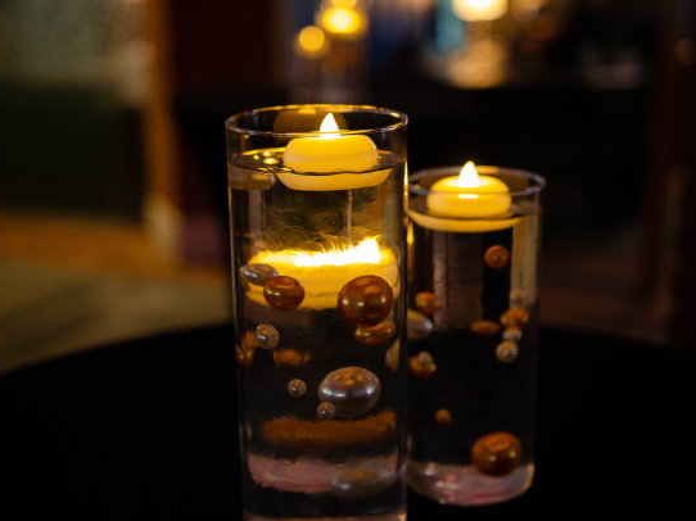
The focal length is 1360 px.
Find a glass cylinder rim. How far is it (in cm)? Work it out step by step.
Location: (330, 107)
Edge pixels: (225, 122), (406, 117)
Apparent span = √((406 − 225)² + (122 − 117)²) = 181 px
Actual span ≈ 8.8 cm
Distance = focal length × actual span ÷ apparent span = 1360 × 8.8 ÷ 181 = 66.1 cm
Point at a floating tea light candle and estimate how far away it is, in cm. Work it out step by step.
Location: (331, 161)
Edge pixels: (283, 161), (389, 170)
Apparent span = √((389 − 283)² + (170 − 161)²) = 106 px
Actual span ≈ 4.9 cm
Distance = focal length × actual span ÷ apparent span = 1360 × 4.9 ÷ 106 = 62.9 cm
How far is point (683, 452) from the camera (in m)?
0.77
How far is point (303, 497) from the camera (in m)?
0.65
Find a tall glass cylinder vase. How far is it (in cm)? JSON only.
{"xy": [319, 333], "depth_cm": 64.4}
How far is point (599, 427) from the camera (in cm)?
80.4
